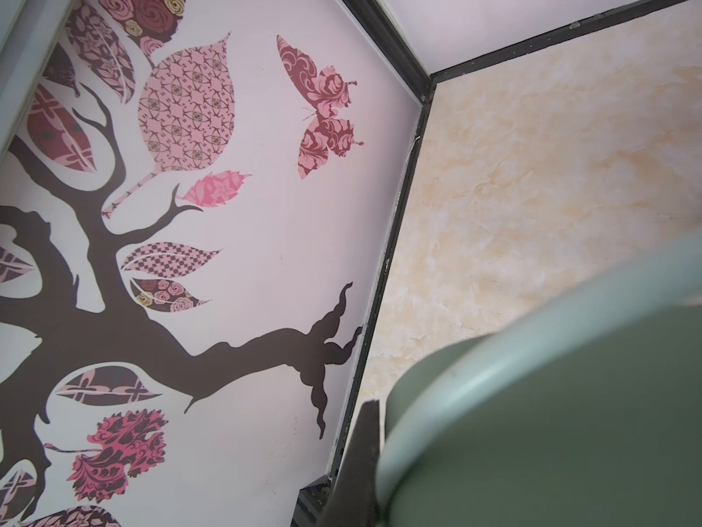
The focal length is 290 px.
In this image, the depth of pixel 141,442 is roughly 36 cm.
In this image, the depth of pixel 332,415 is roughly 54 cm.
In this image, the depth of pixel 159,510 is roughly 38 cm.
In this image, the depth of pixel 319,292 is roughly 50 cm.
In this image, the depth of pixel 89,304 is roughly 32 cm.
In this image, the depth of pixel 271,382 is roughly 46 cm.
